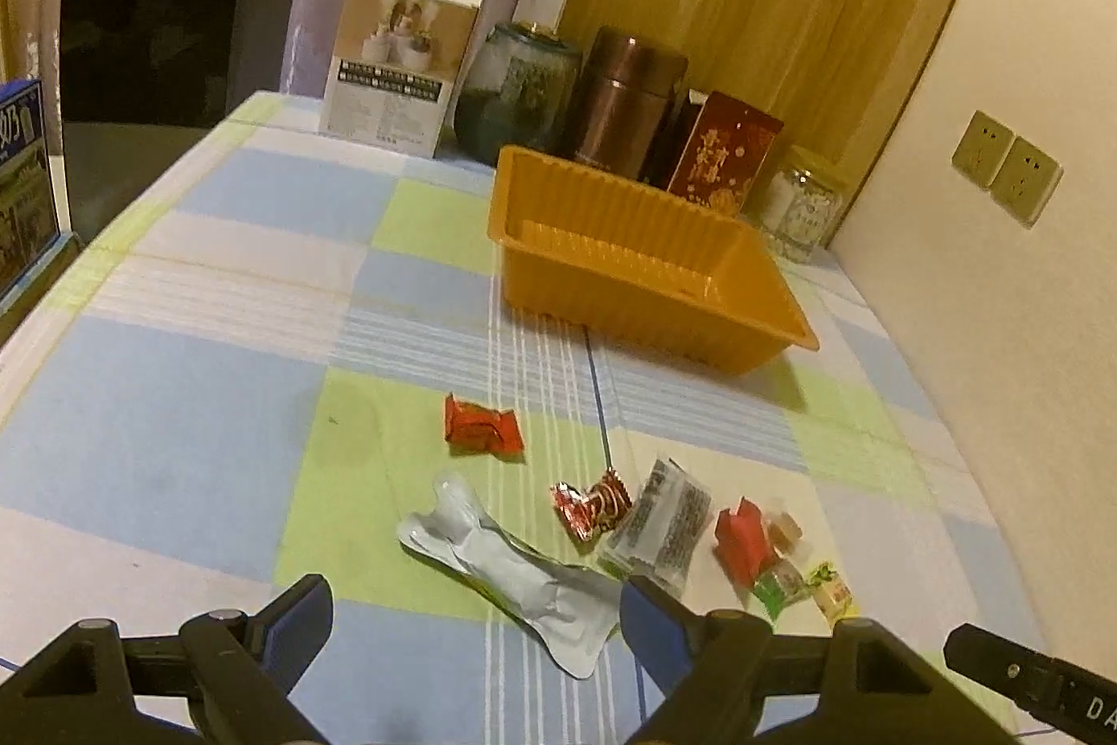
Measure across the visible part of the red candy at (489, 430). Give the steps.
Physical size: about 4.6 cm
Endpoints: (444, 417), (521, 440)
Size in pixels = sqrt((521 - 444)^2 + (440 - 417)^2) = 80 px
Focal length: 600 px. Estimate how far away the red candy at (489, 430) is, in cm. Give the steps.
Distance = focal length * physical size / size in pixels = 600 * 4.6 / 80 = 34.5 cm
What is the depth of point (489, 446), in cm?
34.0
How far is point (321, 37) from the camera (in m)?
1.267
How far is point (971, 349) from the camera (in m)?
0.516
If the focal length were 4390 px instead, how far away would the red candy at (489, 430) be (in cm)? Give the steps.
Distance = focal length * physical size / size in pixels = 4390 * 4.6 / 80 = 252.4 cm
